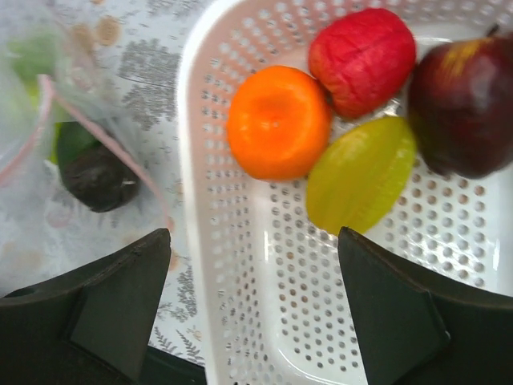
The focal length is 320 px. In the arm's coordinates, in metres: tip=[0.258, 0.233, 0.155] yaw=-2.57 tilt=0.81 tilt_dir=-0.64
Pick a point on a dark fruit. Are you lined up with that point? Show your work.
Dark fruit: pixel (460, 95)
Where the gripper would land if lowered vertically: (300, 206)
Error right in the picture ≈ 0.095 m
Error up in the picture ≈ 0.070 m
Picture right, in the arm's axes = (cos(yaw), sin(yaw)) = (cos(-2.57), sin(-2.57)) = (-0.841, -0.541)
Picture up, in the arm's axes = (-sin(yaw), cos(yaw)) = (0.541, -0.841)
Move = error right × picture right + error up × picture up = 0.095 × (-0.841, -0.541) + 0.070 × (0.541, -0.841) = (-0.042, -0.110) m
New position = tip + move = (0.258, 0.233) + (-0.042, -0.110) = (0.216, 0.123) m
Distance to move = √((-0.042)² + (-0.110)²) = 0.118 m
Lined up (within 0.02 m)? 0.118 ≥ 0.02, so no
